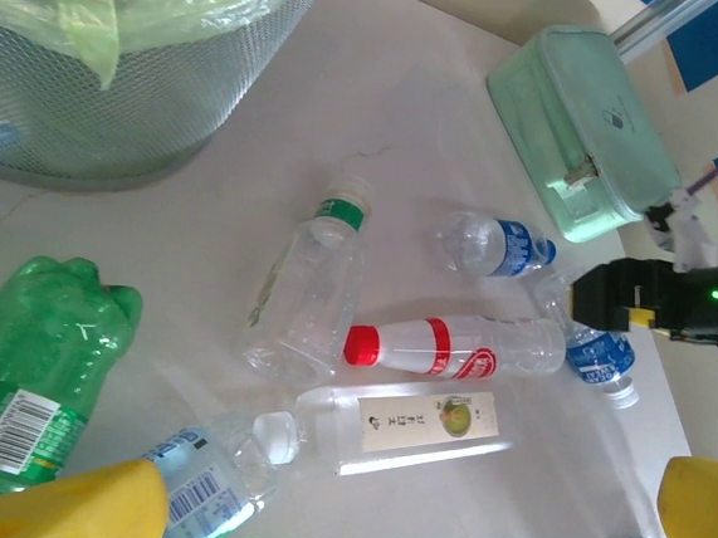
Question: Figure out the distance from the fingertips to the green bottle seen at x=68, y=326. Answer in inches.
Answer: 8.4

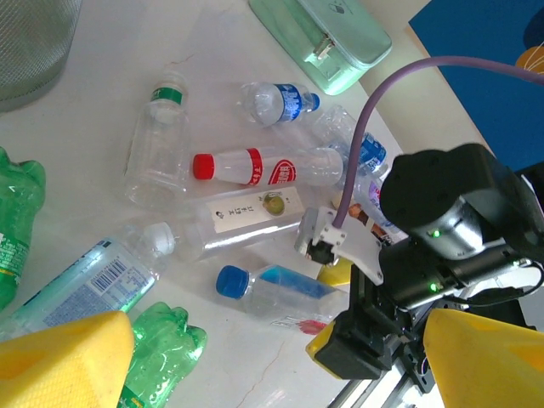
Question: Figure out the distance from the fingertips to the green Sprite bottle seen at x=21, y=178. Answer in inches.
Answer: 10.1

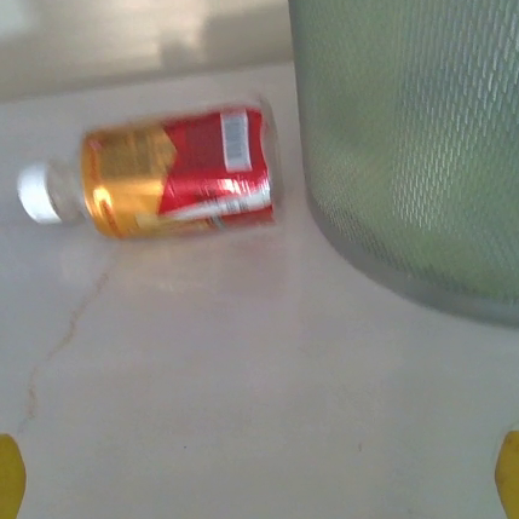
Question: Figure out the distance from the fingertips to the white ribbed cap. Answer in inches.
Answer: 8.1

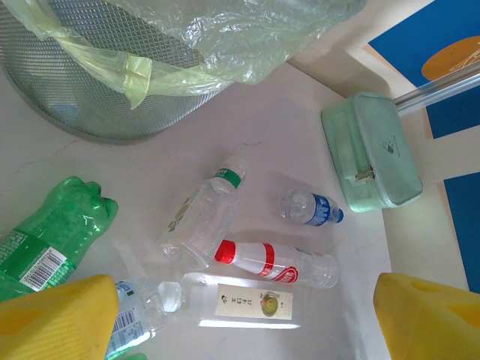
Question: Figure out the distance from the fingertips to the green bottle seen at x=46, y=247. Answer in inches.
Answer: 8.4

